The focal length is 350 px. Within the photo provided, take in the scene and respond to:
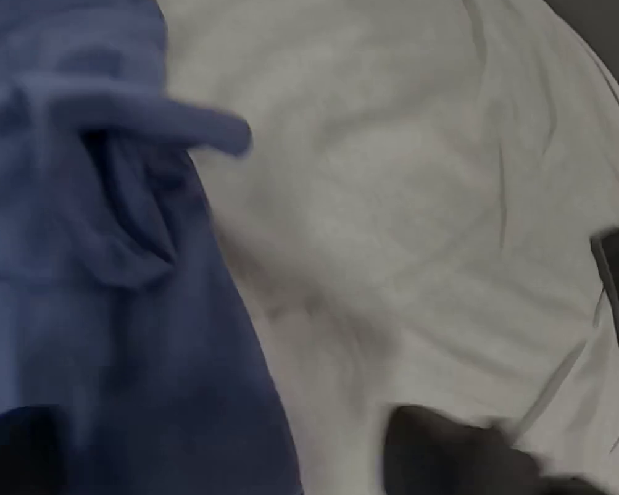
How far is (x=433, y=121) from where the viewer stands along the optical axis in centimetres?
21.0

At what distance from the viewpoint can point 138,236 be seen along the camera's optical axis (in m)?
0.16

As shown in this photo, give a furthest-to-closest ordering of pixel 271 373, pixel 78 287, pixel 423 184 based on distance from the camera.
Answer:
pixel 423 184 → pixel 78 287 → pixel 271 373

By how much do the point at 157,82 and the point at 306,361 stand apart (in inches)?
7.08

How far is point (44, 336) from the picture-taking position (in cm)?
13.7

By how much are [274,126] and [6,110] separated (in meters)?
0.15

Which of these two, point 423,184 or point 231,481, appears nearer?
point 231,481

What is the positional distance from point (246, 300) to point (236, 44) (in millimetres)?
161

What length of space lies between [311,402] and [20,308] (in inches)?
6.11

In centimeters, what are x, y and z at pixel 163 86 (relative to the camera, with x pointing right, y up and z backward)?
(-7.9, 9.3, -17.4)

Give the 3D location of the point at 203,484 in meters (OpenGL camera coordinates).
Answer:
(-0.043, -0.109, -0.131)

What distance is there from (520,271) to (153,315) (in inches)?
8.07

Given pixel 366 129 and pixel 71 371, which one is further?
pixel 366 129

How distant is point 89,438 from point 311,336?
0.12m

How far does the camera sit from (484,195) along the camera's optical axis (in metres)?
0.20

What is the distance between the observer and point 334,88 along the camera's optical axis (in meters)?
0.20

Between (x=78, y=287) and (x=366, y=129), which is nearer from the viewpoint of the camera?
(x=78, y=287)

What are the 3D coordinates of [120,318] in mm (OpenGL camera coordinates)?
(-92, -36, -153)

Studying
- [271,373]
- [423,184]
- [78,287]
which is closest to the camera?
[271,373]

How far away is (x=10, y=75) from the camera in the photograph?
13.7 cm

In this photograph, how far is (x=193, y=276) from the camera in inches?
6.66

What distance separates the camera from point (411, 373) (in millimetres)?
147

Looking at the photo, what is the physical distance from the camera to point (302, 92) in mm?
190
